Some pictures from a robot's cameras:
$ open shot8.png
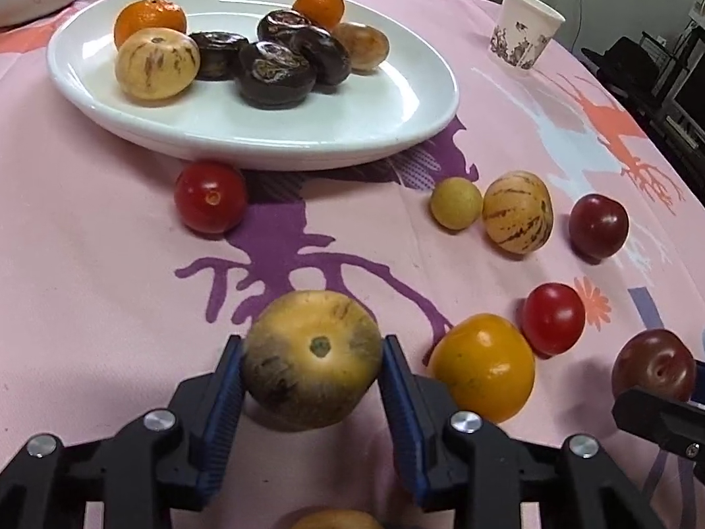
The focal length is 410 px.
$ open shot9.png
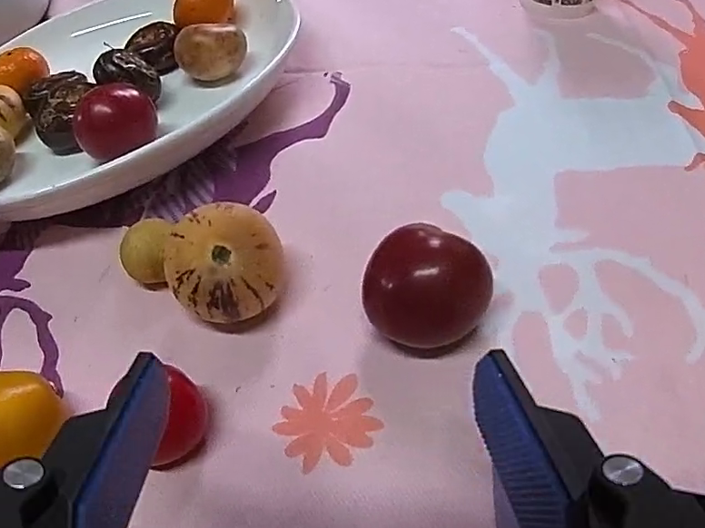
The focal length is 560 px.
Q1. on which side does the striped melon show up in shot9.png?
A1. Left

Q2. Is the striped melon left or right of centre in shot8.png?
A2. Right

